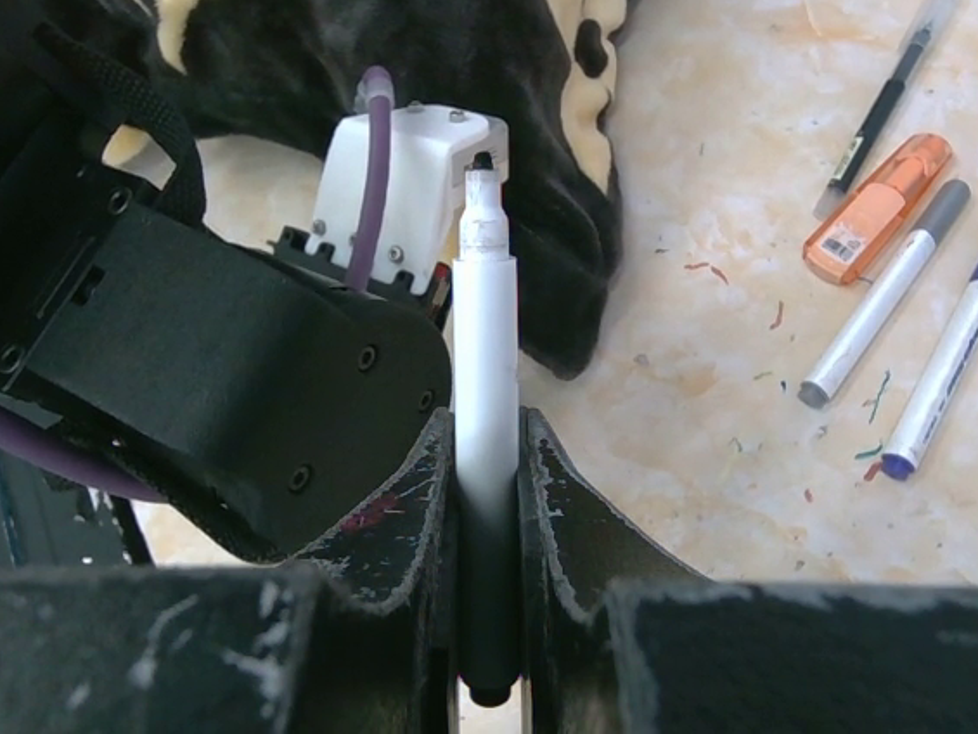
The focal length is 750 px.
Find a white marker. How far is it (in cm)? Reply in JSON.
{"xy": [890, 288], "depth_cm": 32.5}
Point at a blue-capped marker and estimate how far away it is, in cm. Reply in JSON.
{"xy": [966, 326], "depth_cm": 30.9}
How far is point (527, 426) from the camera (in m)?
0.13
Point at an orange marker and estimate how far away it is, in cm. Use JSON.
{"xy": [854, 232], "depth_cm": 33.4}
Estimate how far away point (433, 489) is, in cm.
10.2
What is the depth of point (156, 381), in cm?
12.7
